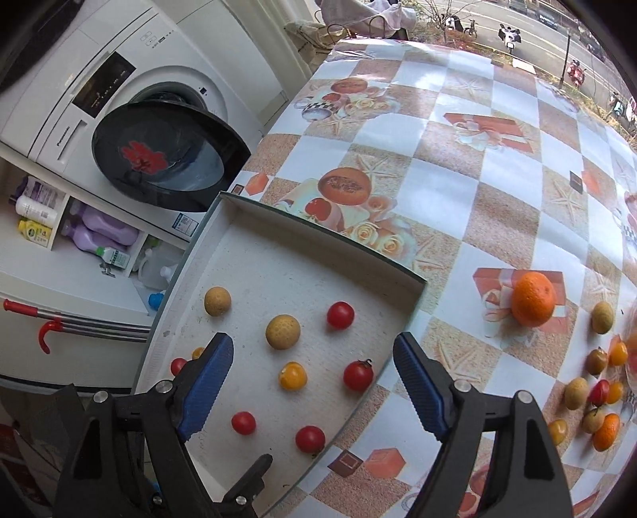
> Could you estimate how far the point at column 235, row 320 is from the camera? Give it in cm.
about 22.1 cm
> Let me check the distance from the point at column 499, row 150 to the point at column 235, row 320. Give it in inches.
about 12.2 in
